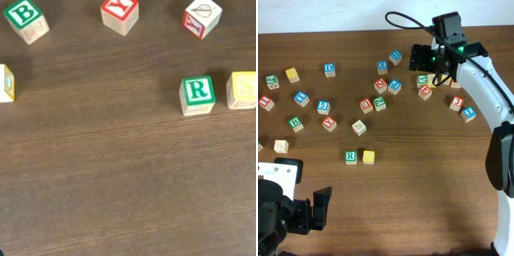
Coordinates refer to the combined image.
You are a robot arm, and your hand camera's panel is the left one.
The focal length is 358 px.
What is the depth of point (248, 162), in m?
0.376
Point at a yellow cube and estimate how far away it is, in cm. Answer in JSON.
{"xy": [245, 89], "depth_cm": 36.4}
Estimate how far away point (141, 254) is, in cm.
34.1
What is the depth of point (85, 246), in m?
0.338
